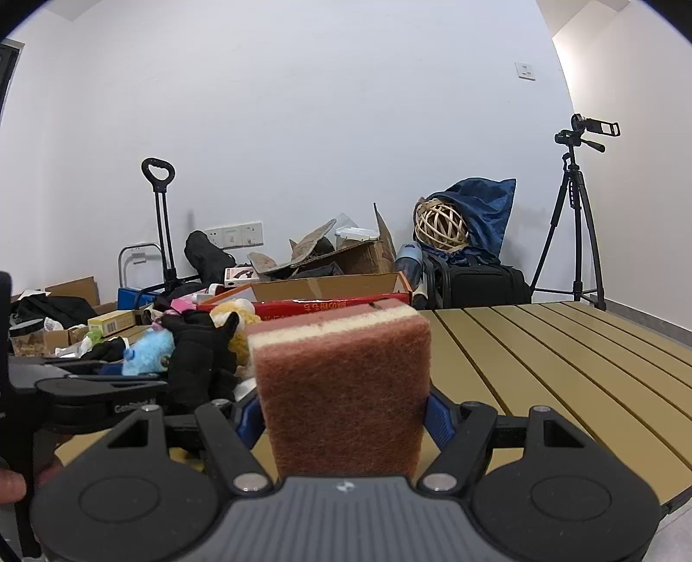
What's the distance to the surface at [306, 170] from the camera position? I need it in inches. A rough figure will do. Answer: 45 inches
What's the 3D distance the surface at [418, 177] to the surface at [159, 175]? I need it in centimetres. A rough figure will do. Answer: 110 centimetres
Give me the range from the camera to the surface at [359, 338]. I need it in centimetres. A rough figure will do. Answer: 10 centimetres
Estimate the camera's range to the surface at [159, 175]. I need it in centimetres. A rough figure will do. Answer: 114 centimetres
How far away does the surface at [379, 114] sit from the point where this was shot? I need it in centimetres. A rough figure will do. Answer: 108 centimetres
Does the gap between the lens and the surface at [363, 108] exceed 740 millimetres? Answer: Yes
